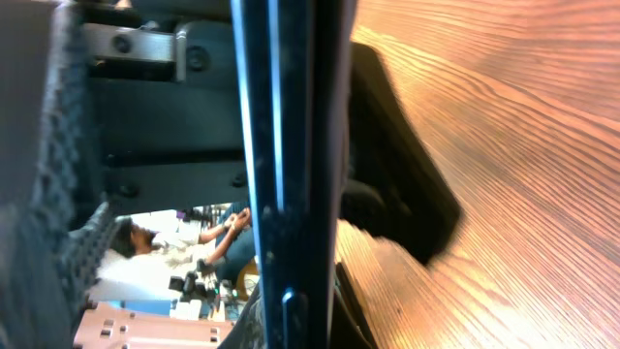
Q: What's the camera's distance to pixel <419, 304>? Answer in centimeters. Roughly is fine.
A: Estimated at 38 cm.
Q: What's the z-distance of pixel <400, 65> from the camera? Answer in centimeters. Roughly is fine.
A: I'd estimate 48 cm.
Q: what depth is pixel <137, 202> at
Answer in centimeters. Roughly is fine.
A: Maybe 11 cm.
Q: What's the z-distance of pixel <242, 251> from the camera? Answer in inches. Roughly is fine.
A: Looks like 76 in.
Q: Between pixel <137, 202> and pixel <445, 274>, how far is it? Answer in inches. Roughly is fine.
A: About 13 in.
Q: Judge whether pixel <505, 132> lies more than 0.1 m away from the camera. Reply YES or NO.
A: YES.
